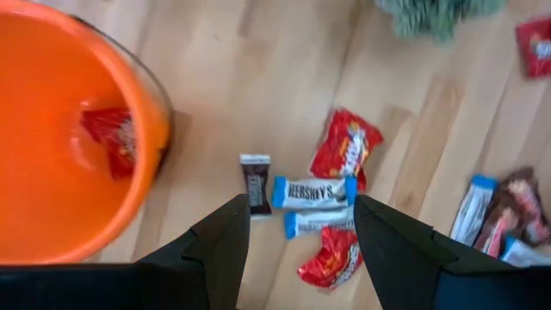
Suppose a hand presses on the camera-view left side of the red candy near column 330, row 268 and shoves it sideways; will the red candy near column 330, row 268 go away from the gripper or toward the gripper? -> away from the gripper
If this photo were cut into a left photo and a right photo, which one, right or left, would the orange bucket near column 67, row 207 mostly be missing from? -> right
